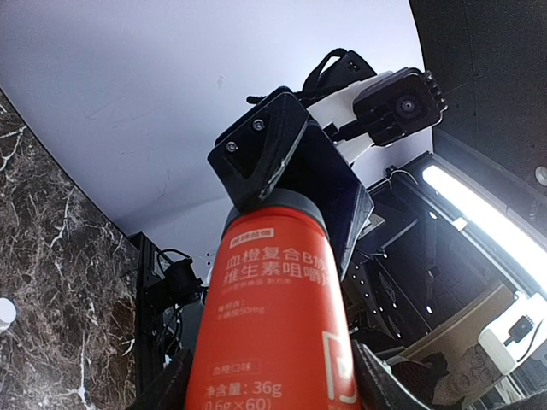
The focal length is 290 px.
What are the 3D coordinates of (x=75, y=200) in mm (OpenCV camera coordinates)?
(-402, -13, 530)

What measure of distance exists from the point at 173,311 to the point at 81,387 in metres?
0.368

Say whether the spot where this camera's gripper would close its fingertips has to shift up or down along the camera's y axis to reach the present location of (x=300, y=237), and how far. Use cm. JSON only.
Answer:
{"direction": "up", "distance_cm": 4.3}

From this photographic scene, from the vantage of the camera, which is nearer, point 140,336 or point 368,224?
point 140,336

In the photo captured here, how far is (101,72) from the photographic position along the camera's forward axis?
1.683ft

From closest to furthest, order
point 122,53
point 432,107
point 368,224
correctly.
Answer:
1. point 432,107
2. point 122,53
3. point 368,224

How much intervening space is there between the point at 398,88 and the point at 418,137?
0.824 m

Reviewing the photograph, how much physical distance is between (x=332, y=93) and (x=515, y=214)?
2.557 meters

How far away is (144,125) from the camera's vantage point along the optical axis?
2.001ft

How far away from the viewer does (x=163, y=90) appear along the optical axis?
582mm

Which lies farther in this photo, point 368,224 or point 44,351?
point 368,224

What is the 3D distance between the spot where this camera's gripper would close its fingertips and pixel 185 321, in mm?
686

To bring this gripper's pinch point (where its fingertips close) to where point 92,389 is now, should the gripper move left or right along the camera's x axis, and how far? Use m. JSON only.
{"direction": "left", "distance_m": 0.253}

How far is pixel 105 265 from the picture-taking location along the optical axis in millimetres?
526

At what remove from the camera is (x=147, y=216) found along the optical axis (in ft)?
2.419

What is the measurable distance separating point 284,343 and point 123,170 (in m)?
0.690

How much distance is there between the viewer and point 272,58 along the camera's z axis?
0.607 meters

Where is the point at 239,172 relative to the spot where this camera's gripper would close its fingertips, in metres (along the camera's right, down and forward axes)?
(-0.018, -0.073, 0.075)

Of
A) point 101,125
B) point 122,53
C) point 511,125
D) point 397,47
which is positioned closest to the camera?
point 122,53

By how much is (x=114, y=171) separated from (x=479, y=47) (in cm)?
301.4

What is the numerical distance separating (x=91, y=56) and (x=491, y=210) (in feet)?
3.119

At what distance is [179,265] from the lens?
565mm

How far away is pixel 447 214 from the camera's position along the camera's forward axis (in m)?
0.663

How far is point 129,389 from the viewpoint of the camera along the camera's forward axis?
1.257ft

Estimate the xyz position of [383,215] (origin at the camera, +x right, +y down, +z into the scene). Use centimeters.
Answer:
(37.8, 3.0, 89.7)

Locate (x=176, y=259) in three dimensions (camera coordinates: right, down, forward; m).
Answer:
(-0.270, 0.159, 0.845)

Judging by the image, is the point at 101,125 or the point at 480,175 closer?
the point at 101,125
